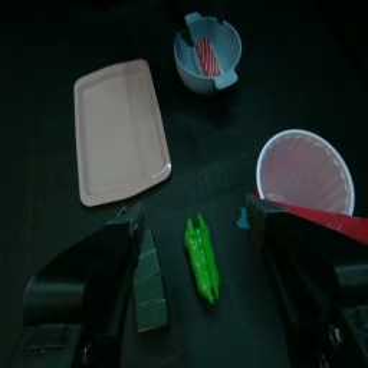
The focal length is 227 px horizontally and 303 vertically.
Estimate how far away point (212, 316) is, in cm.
29.5
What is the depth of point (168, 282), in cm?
31.2
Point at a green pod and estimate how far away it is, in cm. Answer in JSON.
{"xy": [201, 259], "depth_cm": 30.0}
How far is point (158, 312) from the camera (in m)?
0.267
